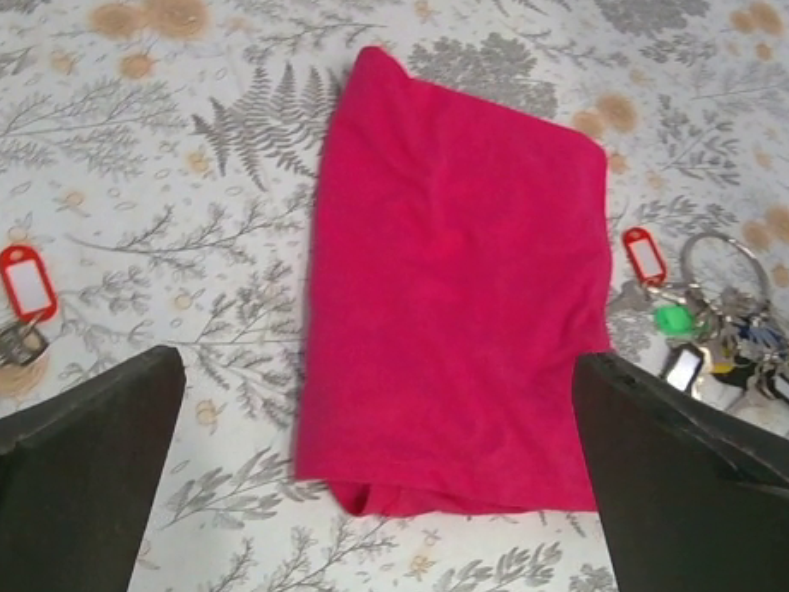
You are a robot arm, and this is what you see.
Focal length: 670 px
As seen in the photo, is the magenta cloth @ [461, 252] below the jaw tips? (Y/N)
N.
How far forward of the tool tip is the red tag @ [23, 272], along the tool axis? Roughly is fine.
16 centimetres in the pointing direction.
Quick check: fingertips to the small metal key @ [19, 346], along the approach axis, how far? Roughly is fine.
12 centimetres from the fingertips.
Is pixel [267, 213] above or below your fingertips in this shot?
In the shot, pixel [267, 213] is above the fingertips.
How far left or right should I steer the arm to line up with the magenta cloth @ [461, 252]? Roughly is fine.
Looks like 5 centimetres right.
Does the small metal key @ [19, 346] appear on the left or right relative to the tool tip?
Left, judging by the image.
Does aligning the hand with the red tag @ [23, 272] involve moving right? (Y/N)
N.
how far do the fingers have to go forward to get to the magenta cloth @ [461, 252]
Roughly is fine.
Still 22 centimetres.
